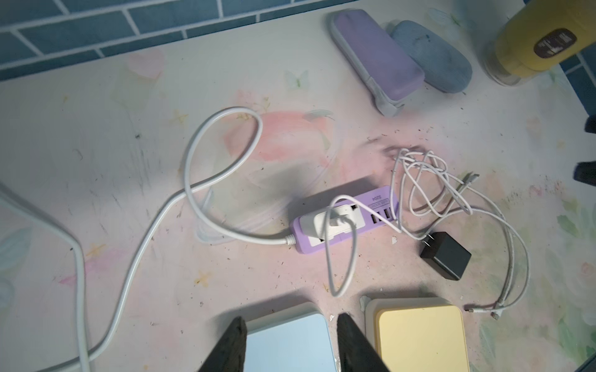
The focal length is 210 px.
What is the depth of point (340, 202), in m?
0.296
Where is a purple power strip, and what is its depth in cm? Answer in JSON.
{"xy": [375, 198], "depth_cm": 29.7}
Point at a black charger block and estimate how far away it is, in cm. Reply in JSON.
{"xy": [444, 253], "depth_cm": 30.5}
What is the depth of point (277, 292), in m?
0.286
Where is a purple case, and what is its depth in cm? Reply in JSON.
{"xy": [392, 75], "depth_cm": 31.8}
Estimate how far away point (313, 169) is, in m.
0.321
